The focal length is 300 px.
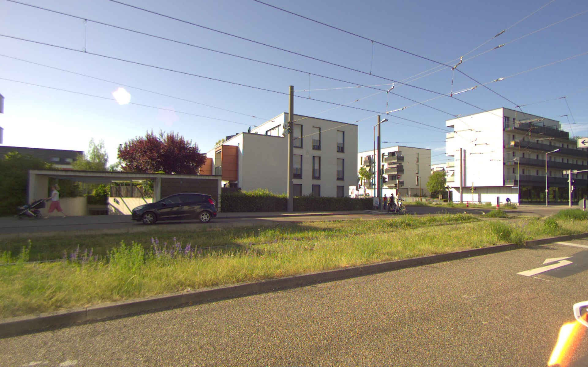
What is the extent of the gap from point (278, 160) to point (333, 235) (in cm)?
1910

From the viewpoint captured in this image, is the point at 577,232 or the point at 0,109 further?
the point at 0,109

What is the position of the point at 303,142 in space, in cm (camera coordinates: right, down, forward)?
(67, -418, 3031)

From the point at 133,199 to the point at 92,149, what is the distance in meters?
32.0

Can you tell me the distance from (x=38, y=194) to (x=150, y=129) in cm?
1084

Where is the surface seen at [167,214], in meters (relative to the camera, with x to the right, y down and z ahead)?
(-6.11, 1.32, 14.29)

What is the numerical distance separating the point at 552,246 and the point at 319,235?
6389 mm

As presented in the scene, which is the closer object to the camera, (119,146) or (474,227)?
(474,227)

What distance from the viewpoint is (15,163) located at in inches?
765

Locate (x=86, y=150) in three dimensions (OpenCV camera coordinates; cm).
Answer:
(-3526, -573, 5072)

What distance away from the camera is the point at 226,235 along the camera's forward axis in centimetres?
983

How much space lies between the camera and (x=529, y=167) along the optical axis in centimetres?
5748

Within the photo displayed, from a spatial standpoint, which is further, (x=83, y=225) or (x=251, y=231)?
(x=83, y=225)

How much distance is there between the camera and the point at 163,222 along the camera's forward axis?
13.6 metres

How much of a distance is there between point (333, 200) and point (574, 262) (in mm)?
21110

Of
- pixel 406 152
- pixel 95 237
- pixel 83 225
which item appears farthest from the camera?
pixel 406 152

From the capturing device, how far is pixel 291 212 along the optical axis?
2163 centimetres

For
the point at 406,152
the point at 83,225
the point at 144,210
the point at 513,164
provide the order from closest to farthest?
the point at 83,225, the point at 144,210, the point at 513,164, the point at 406,152

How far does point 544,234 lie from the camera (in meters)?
9.63

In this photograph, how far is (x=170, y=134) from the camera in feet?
93.2

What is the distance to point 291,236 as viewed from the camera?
10.0m

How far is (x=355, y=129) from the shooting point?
3409 cm

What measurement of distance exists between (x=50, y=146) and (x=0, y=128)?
129 ft
